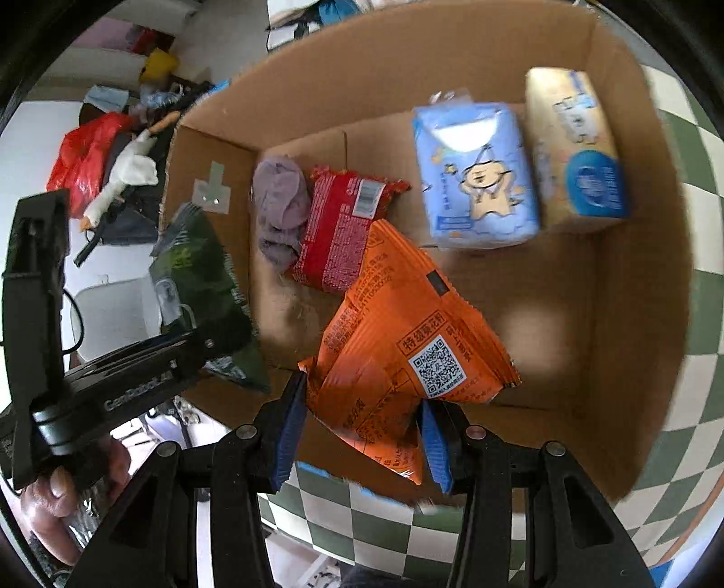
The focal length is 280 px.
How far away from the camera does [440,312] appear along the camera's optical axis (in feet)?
0.28

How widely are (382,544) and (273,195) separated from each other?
42.9 centimetres

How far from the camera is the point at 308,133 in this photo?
231mm

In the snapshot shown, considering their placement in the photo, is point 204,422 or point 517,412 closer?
point 517,412

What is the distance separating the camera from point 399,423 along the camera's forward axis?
0.09 meters

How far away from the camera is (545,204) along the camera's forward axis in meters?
0.13

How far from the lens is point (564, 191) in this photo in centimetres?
10.4

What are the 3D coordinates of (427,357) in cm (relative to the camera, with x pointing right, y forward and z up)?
(2.1, 8.6, -1.6)

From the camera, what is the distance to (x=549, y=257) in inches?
6.41

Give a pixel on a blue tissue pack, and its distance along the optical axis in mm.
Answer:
(476, 180), 154 mm

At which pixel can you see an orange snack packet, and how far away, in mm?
(397, 353), 88 mm

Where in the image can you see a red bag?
(87, 153)

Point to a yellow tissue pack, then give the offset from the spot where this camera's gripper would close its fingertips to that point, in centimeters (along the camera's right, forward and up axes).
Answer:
(574, 149), offset (11.0, -3.5, 11.8)

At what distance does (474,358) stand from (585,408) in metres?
0.14

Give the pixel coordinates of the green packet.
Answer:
(202,281)

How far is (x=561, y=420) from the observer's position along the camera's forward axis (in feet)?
0.47

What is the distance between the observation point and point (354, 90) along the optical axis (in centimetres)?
16.6

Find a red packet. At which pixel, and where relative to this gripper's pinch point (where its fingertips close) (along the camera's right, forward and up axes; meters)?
[338, 229], offset (-0.018, 0.073, 0.094)

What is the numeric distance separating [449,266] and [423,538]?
0.32 m

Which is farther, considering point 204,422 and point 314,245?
point 204,422

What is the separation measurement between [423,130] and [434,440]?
182mm

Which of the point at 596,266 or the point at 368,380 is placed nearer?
the point at 368,380

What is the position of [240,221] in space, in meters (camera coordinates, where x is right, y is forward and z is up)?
(-0.126, 0.262, 0.089)
